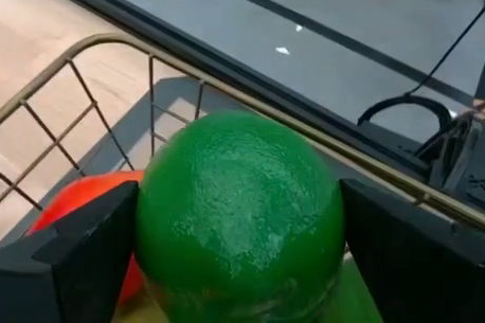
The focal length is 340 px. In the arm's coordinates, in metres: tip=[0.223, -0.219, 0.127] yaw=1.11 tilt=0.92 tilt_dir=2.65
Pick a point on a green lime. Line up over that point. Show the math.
Green lime: at (236, 211)
Going straight down, the gripper lands at: (237, 192)
Error right in the image ~ -0.003 m
Error up in the image ~ -0.016 m
Image right, in the arm's axes = (cos(yaw), sin(yaw)) = (cos(1.11), sin(1.11)) = (0.445, 0.896)
Image up, in the arm's axes = (-sin(yaw), cos(yaw)) = (-0.896, 0.445)
Move = error right * image right + error up * image up = -0.003 * (0.445, 0.896) + (-0.016) * (-0.896, 0.445) = (0.013, -0.010) m
Target = tip + move = (0.223, -0.219) + (0.013, -0.010) = (0.236, -0.229) m
Distance to move = sqrt(0.013**2 + (-0.010)**2) = 0.016 m
Lined up before the move (within 0.02 m)? 0.016 < 0.02, so yes
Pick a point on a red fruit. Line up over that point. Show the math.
Red fruit: at (84, 191)
Going straight down, the gripper lands at: (237, 192)
Error right in the image ~ -0.064 m
Error up in the image ~ 0.019 m
Image right, in the arm's axes = (cos(yaw), sin(yaw)) = (cos(1.11), sin(1.11)) = (0.445, 0.896)
Image up, in the arm's axes = (-sin(yaw), cos(yaw)) = (-0.896, 0.445)
Move = error right * image right + error up * image up = -0.064 * (0.445, 0.896) + 0.019 * (-0.896, 0.445) = (-0.046, -0.049) m
Target = tip + move = (0.223, -0.219) + (-0.046, -0.049) = (0.177, -0.268) m
Distance to move = sqrt((-0.046)**2 + (-0.049)**2) = 0.067 m
Lined up before the move (within 0.02 m)? 0.067 >= 0.02, so no
